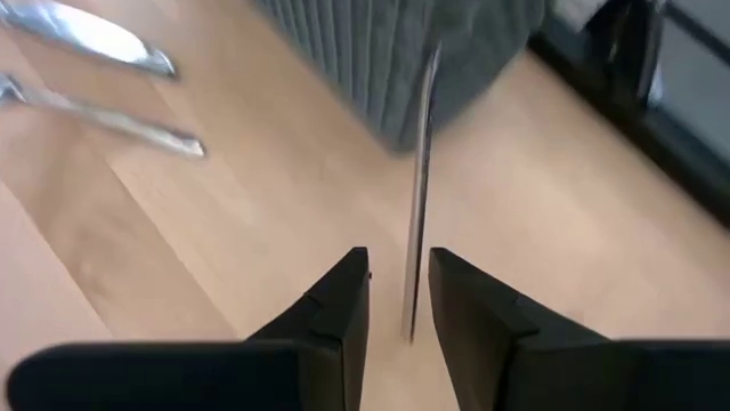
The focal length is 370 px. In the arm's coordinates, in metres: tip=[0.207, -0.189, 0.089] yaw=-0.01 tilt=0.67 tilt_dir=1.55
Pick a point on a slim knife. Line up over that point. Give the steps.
Slim knife: pixel (419, 194)
Where the gripper would land: (382, 291)
Offset right in the picture ≈ 0.021 m
Offset up in the picture ≈ 0.053 m
Picture right, in the arm's axes = (cos(yaw), sin(yaw)) = (cos(-0.01), sin(-0.01)) = (1.000, -0.010)
Picture up, in the arm's axes = (-sin(yaw), cos(yaw)) = (0.010, 1.000)
Move = offset right × picture right + offset up × picture up = 0.021 × (1.000, -0.010) + 0.053 × (0.010, 1.000) = (0.022, 0.053) m
Target = tip + move = (0.207, -0.189) + (0.022, 0.053) = (0.229, -0.136) m
Distance to move = √(0.022² + 0.053²) = 0.057 m
Already lined up (within 0.02 m)? 0.057 ≥ 0.02, so no
